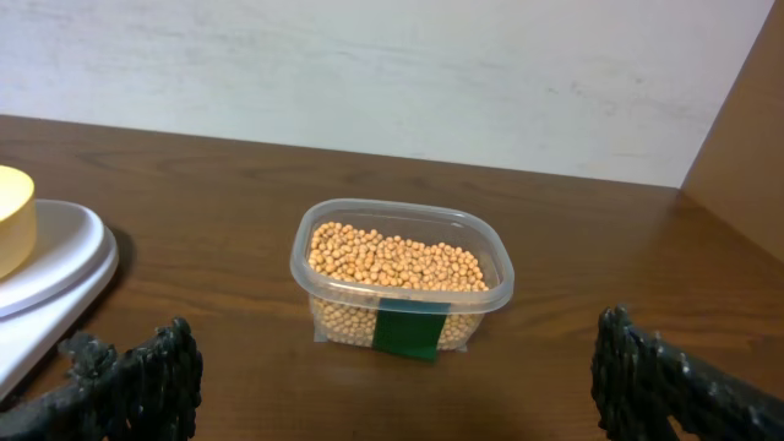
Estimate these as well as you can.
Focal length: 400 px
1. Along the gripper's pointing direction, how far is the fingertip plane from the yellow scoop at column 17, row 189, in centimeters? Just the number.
18.3
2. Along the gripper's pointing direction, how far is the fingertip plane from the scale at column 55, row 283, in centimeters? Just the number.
15.4
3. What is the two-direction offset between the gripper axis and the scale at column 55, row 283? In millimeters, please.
229 left, 82 down
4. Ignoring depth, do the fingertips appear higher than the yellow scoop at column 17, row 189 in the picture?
no
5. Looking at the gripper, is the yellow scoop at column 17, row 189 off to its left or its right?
left
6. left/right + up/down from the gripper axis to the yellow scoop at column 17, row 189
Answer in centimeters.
25.8 left, 2.4 down
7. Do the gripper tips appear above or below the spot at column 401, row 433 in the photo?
above
